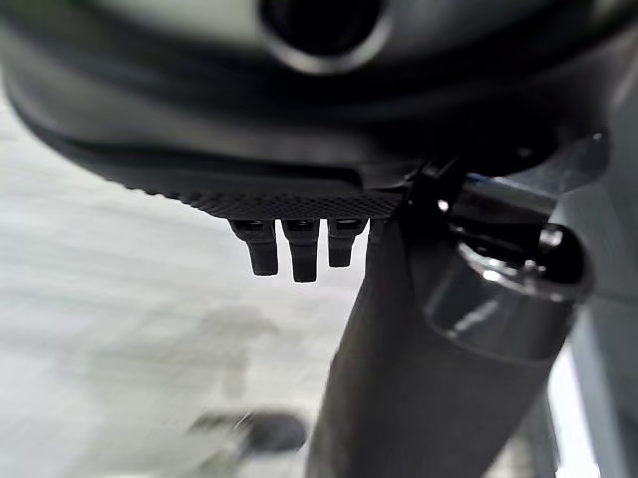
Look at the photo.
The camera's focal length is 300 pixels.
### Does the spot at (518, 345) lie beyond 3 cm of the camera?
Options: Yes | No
Yes

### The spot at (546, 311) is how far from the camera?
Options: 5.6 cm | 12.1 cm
5.6 cm

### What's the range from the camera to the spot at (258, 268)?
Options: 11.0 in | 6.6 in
6.6 in

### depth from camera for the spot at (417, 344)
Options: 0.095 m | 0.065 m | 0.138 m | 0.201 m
0.065 m

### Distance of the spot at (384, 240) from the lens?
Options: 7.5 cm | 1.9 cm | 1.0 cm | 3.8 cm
7.5 cm

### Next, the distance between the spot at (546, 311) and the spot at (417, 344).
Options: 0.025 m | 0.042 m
0.025 m

